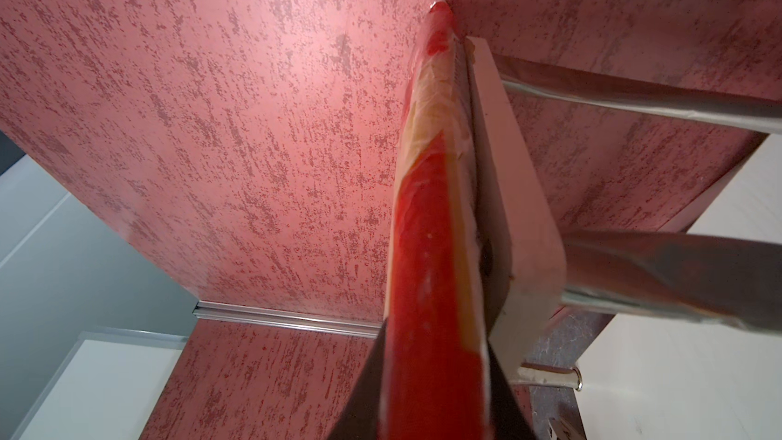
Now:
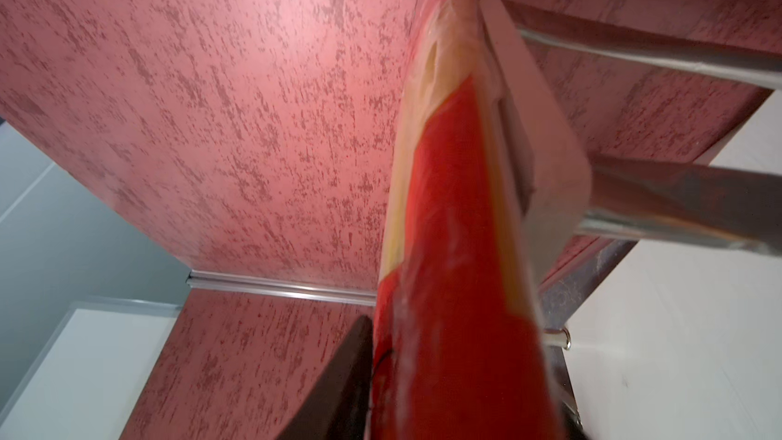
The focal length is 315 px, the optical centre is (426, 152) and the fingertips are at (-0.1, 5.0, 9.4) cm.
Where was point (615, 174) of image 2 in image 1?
[594, 247]
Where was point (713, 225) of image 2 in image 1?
[691, 301]
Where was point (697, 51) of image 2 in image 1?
[689, 99]
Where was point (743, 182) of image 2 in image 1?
[724, 250]
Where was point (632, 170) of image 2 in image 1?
[612, 242]
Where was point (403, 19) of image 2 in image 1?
[406, 66]
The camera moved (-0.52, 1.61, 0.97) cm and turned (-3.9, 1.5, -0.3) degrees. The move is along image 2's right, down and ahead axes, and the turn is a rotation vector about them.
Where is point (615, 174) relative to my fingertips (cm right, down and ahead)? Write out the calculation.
Same point in image 1: (594, 247)
Lens distortion: small, but non-square pixels can throw off triangulation
Depth by eye ≈ 9.8 cm
Right of the camera = (x - centre x) × depth / focal length = (615 - 426) × 9.8 / 315 = 5.9 cm
Down from the camera = (y - centre y) × depth / focal length = (174 - 152) × 9.8 / 315 = 0.7 cm
From the fingertips = (right, down, depth) - fingertips = (5.9, 0.7, 9.8) - (-0.1, 5.0, 9.4) = (6.0, -4.3, 0.4) cm
Would the fingertips close on that exact spot? no
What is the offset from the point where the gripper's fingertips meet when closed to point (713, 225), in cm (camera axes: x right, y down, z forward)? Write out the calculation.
Same point in image 1: (691, 301)
Lens distortion: small, but non-square pixels can throw off triangulation
Depth by eye ≈ 9.2 cm
Right of the camera = (x - centre x) × depth / focal length = (713 - 426) × 9.2 / 315 = 8.4 cm
Down from the camera = (y - centre y) × depth / focal length = (225 - 152) × 9.2 / 315 = 2.1 cm
From the fingertips = (right, down, depth) - fingertips = (8.4, 2.1, 9.2) - (-0.1, 5.0, 9.4) = (8.5, -2.9, -0.2) cm
Would the fingertips close on that exact spot? no
